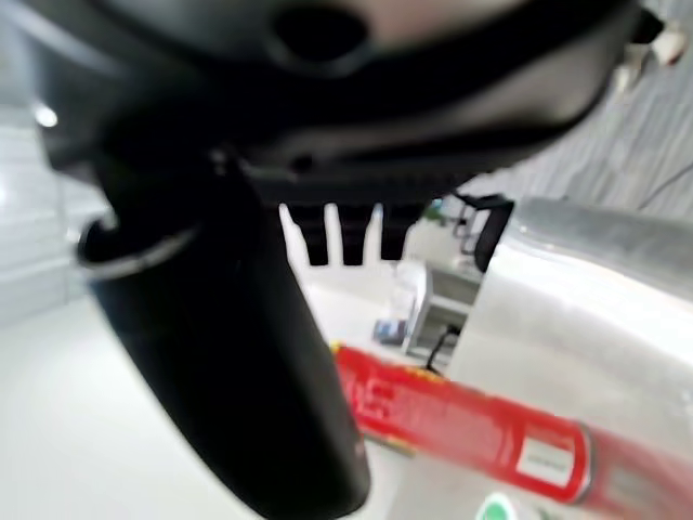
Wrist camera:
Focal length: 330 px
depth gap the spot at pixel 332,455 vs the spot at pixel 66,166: 32 mm
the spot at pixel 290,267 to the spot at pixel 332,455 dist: 52 mm
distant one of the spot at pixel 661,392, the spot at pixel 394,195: The spot at pixel 661,392
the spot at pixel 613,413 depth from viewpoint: 266 mm
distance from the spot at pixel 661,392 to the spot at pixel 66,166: 349 mm
